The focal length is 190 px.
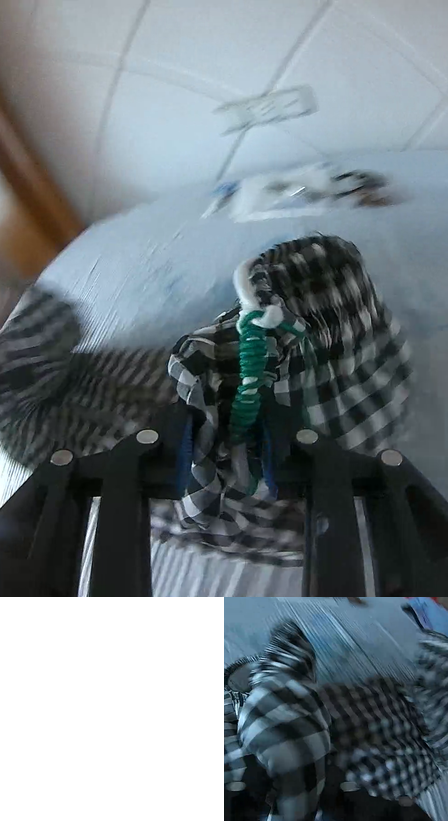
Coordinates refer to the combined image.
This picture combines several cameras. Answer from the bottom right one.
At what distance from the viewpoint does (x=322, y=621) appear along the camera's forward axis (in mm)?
455

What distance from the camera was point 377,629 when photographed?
1.751ft

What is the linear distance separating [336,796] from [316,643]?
0.372 metres

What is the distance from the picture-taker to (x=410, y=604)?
63.8 centimetres

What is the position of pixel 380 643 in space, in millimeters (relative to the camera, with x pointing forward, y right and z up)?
(495, 130, 174)

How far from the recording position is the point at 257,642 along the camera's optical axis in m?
0.342

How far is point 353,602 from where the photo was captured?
1.906ft

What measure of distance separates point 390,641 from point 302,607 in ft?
0.878

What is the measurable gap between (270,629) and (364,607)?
369mm

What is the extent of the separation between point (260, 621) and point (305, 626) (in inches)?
4.20

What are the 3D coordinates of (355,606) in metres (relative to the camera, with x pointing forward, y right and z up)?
(0.570, 0.081, 0.334)

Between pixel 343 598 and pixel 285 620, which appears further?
pixel 343 598

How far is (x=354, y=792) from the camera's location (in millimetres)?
79

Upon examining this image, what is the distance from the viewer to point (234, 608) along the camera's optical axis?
1.227ft

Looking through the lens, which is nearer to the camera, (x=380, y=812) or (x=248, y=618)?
(x=380, y=812)

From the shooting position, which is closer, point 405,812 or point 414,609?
point 405,812

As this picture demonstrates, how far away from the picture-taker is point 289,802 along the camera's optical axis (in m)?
0.086
